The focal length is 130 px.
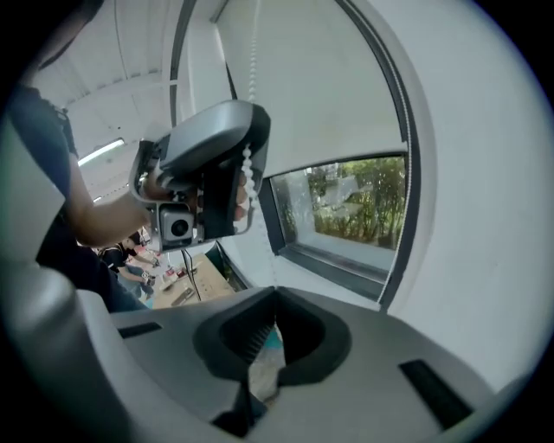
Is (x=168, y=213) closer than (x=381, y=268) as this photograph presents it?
Yes

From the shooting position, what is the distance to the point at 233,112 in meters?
0.063

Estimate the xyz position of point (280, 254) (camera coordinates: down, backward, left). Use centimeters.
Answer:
(23.6, -94.6, -2.1)

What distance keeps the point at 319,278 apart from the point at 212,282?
2.025 feet

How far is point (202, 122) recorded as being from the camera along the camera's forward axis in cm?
6.7

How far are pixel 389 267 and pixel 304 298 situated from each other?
735 millimetres

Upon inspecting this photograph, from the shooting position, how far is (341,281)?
584 mm

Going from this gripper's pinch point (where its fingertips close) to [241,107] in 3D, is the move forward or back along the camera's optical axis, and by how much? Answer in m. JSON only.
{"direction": "back", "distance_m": 0.044}

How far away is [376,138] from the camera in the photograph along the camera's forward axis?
11.11 inches

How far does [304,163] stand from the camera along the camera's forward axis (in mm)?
517

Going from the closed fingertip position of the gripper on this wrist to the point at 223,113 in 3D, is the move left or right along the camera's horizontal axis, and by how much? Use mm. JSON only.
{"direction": "left", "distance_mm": 26}

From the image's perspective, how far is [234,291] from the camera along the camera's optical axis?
1.934 feet

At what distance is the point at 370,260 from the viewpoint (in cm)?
61.3

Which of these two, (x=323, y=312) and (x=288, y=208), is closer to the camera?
(x=323, y=312)

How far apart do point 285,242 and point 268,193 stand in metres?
0.400

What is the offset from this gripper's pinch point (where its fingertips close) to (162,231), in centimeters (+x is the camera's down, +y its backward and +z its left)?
(-4.4, -0.8, 11.9)

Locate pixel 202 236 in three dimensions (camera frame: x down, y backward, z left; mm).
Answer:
(16, -142, 89)

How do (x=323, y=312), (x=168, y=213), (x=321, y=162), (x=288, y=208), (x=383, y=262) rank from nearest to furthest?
1. (x=323, y=312)
2. (x=168, y=213)
3. (x=321, y=162)
4. (x=383, y=262)
5. (x=288, y=208)

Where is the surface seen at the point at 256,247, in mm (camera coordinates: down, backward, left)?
(163, -868, 145)

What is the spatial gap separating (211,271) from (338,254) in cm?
83.1

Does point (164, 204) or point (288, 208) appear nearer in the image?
point (164, 204)

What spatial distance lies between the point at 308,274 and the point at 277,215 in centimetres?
44.2

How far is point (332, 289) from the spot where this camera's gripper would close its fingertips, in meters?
0.615

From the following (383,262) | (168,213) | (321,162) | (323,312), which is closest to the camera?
(323,312)

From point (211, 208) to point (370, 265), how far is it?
77.8cm

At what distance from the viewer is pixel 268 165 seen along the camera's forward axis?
0.717 meters

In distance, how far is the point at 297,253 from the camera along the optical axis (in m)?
0.905
